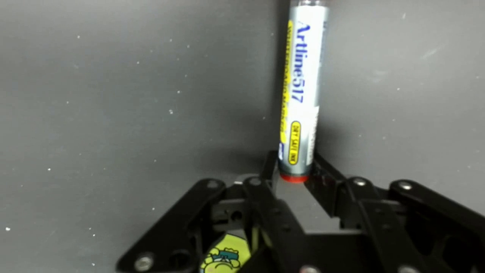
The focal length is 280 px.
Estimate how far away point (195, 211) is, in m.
0.10
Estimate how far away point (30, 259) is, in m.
0.20
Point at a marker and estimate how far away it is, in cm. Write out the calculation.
Pixel: (302, 83)
Opposite edges: (282, 89), (319, 92)
Span in the image = √((319 - 282)² + (92 - 89)²) = 37 px
Physical span ≈ 1.8 cm
Distance = focal length × physical span / span in the image = 280 × 1.8 / 37 = 13.6 cm
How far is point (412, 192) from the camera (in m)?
0.12
